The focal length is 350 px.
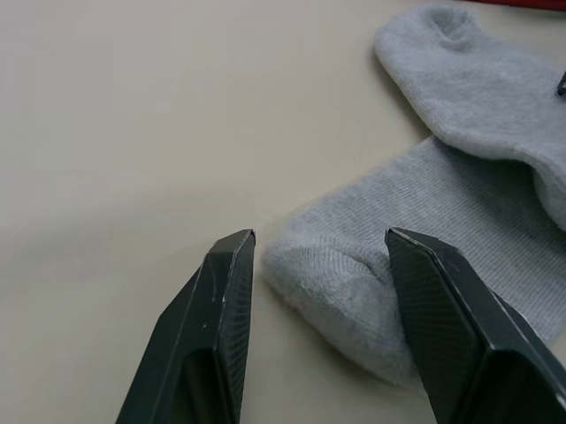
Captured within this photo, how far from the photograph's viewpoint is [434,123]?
0.448 ft

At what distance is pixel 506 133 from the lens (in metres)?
0.128

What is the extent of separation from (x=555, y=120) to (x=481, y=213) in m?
0.062

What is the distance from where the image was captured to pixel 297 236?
0.325 feet

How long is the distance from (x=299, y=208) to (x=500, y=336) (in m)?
0.077

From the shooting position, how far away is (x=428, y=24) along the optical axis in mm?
180

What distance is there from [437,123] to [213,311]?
116 mm

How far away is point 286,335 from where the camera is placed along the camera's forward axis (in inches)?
3.74

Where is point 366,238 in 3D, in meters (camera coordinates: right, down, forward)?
(0.025, 0.008, 0.102)

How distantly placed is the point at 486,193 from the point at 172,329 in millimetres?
109

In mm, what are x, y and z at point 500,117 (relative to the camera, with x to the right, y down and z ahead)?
(87, -37, 137)

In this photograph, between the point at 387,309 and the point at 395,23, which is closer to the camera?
the point at 387,309

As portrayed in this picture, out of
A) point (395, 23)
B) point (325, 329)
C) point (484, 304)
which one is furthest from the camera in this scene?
point (395, 23)

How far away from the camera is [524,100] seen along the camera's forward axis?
0.145 meters

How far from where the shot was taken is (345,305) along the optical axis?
8.2 centimetres

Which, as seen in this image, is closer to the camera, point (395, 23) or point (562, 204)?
point (562, 204)

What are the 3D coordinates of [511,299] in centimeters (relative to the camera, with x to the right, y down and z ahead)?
(6.5, 2.5, 9.7)

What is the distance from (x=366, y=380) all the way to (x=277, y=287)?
33 millimetres

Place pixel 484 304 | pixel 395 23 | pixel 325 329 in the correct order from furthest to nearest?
pixel 395 23 → pixel 325 329 → pixel 484 304

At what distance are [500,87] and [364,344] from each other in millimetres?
134

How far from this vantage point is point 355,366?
0.090 meters

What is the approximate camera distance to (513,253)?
0.345 feet

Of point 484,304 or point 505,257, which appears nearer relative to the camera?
point 484,304
